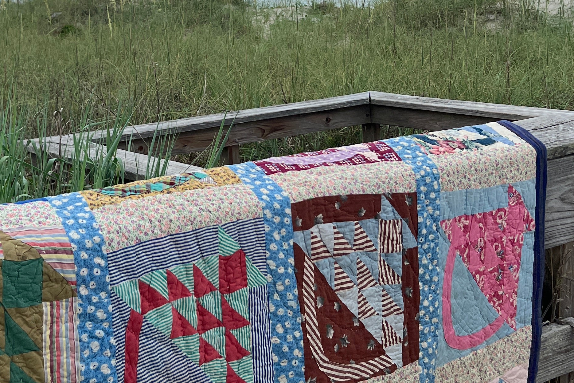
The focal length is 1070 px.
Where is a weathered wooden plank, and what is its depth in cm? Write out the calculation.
Location: (259, 120)
Endpoints: (95, 137), (368, 108)
Size in the image = √((368 - 95)² + (137 - 108)²) = 275 px
Real size ≈ 125.0 cm
Distance from the camera = focal length × real size / size in the image = 1070 × 125.0 / 275 = 486.4 cm
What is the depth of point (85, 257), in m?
1.948
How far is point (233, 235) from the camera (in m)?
2.121
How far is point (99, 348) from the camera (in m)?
1.948
